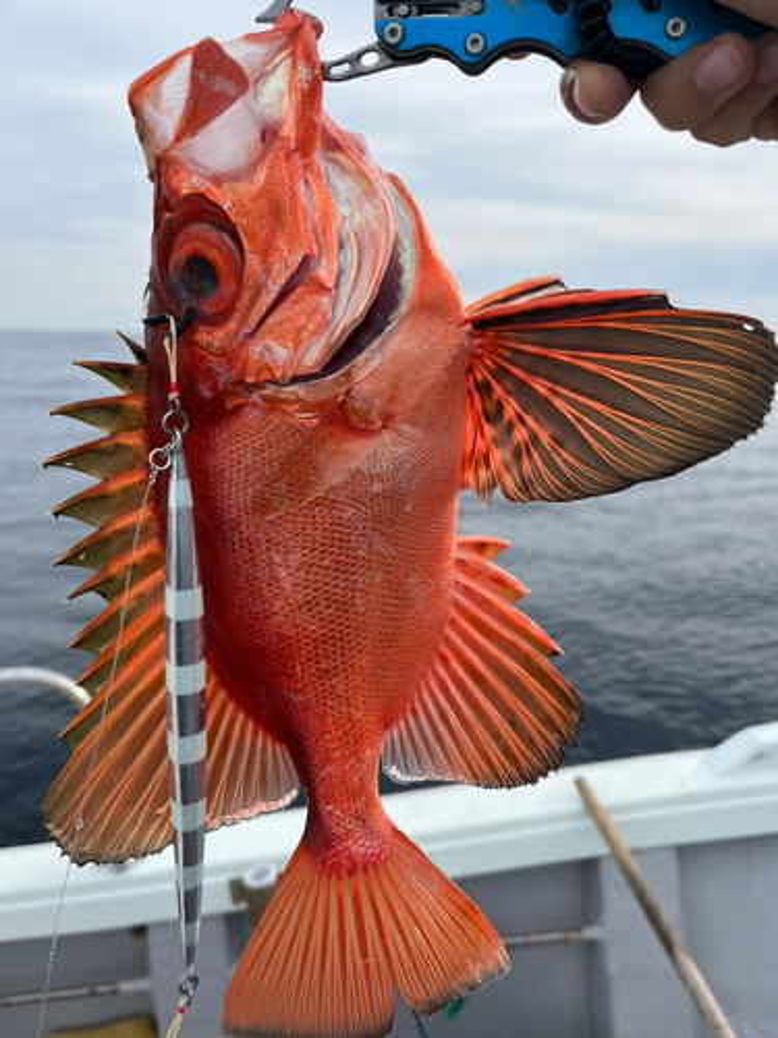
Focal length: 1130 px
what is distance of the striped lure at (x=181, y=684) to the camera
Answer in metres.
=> Looks like 0.303 m.
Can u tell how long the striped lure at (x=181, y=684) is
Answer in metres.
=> I make the striped lure at (x=181, y=684) about 0.190 m.
